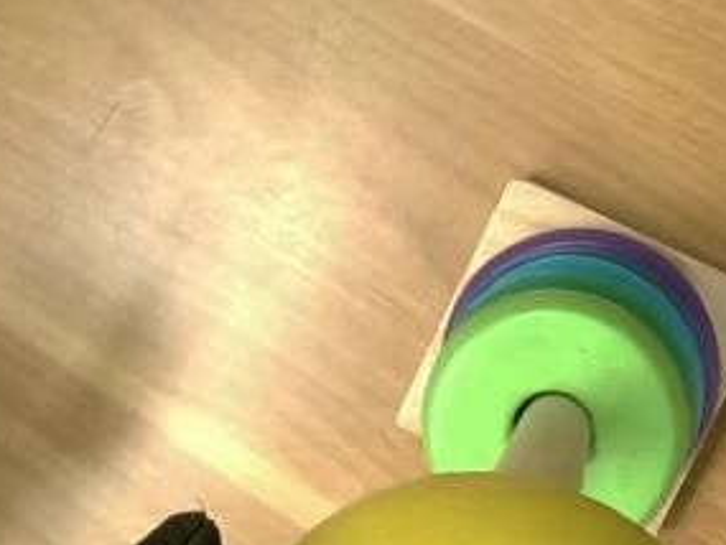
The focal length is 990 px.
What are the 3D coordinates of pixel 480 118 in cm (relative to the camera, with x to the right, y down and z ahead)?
(3.7, -4.9, 31.0)

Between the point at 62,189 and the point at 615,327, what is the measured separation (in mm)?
220

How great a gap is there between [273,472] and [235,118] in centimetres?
11.7

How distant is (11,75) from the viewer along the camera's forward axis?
348 millimetres

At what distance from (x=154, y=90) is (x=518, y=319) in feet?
0.615

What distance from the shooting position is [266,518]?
0.335 m

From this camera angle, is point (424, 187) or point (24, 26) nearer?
point (424, 187)

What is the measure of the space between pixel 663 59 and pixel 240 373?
0.555 feet

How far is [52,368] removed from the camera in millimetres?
350

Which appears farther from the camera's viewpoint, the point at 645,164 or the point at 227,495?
the point at 227,495

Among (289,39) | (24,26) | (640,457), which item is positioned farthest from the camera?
(24,26)

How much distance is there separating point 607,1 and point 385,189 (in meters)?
0.092

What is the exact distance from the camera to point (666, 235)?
0.298 m

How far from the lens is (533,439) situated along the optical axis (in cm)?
17.1

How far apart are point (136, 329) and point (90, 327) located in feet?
0.054

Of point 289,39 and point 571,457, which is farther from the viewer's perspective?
point 289,39

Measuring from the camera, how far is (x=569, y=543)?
8.6 cm

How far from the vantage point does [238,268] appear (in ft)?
1.090

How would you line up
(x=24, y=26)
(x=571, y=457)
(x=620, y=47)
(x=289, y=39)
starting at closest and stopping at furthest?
(x=571, y=457), (x=620, y=47), (x=289, y=39), (x=24, y=26)

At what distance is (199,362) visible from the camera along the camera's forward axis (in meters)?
0.337

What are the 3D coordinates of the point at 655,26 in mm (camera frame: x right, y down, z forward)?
(91, -76, 295)

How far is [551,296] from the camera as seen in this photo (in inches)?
7.75

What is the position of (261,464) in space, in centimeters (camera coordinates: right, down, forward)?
(-3.2, 6.3, 33.4)
